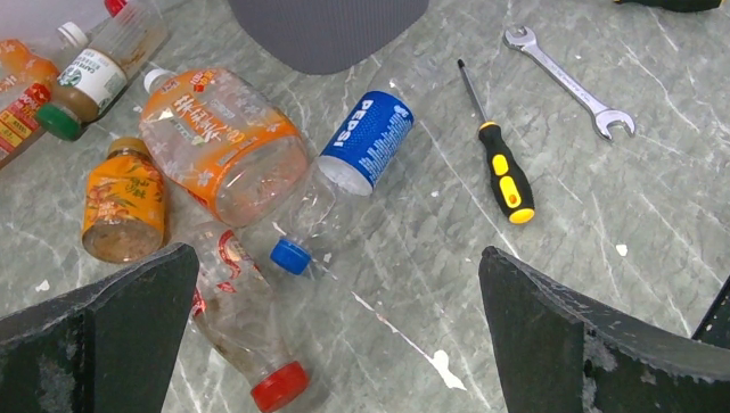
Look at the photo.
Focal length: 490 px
Which has more distance from the camera: the Pepsi bottle at pixel (365, 139) or the wrench at pixel (569, 85)? the wrench
The spot at pixel (636, 75) — depth? 49.0 centimetres
Any idea how far the big orange bottle at pixel (222, 142) is from the wrench at pixel (569, 85)? 33.9 centimetres
how far away is the spot at pixel (596, 141) from the Pepsi bottle at pixel (365, 139) 21.9 centimetres
From the spot at pixel (410, 404), how far is the spot at pixel (66, 313)? 31.4 centimetres
Looking at this photo, is the big orange bottle at pixel (222, 142) farther from the camera than the spot at pixel (66, 313)? True or false? true
What distance separates the spot at pixel (636, 75) from the spot at pixel (589, 209)? 16.8 centimetres
Distance of the spot at pixel (589, 209) from the lens? 42.5 centimetres
